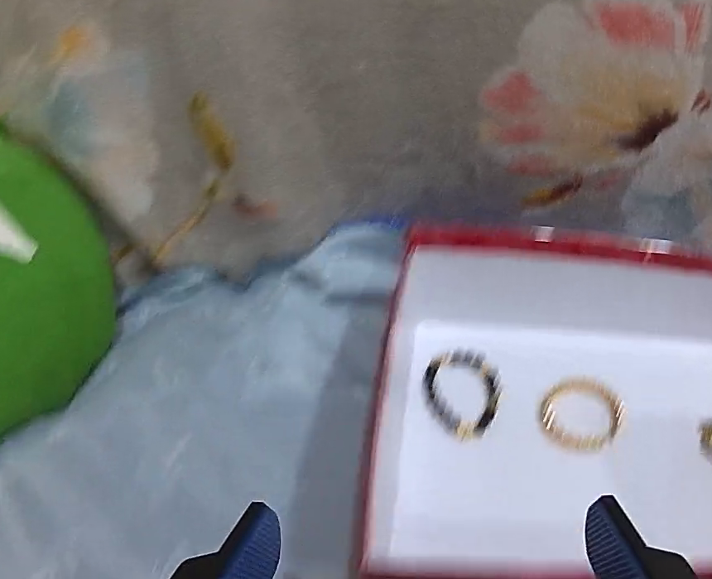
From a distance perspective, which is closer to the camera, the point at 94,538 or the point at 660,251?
the point at 94,538

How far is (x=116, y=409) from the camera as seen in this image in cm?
35.7

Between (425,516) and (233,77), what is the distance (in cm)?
34.4

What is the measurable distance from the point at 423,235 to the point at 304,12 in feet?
0.63

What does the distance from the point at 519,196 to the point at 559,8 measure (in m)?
0.17

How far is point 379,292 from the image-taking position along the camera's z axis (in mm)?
425

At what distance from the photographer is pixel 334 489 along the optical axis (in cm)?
30.4

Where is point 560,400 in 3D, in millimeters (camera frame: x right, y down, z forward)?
(144, 76, 333)

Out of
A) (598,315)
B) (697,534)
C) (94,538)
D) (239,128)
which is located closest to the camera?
(697,534)

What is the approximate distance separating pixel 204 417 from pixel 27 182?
28.9cm

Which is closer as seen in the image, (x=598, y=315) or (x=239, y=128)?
(x=598, y=315)

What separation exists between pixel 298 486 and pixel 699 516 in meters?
0.26

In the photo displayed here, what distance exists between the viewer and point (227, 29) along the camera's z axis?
344 mm

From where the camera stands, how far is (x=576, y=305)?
369 mm

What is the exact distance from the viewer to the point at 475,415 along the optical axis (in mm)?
330

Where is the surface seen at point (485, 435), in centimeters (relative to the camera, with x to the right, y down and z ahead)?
(8.5, 9.5, 31.8)

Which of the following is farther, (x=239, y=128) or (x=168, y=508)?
(x=239, y=128)

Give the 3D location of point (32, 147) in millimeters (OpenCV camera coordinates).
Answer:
(-325, -152, 423)

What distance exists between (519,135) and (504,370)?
189 mm

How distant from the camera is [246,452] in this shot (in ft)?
1.07

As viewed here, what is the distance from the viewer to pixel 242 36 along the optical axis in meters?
0.35

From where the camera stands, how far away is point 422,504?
0.934 feet

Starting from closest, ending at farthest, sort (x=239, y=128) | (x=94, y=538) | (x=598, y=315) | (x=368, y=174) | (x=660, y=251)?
(x=94, y=538) → (x=660, y=251) → (x=598, y=315) → (x=239, y=128) → (x=368, y=174)
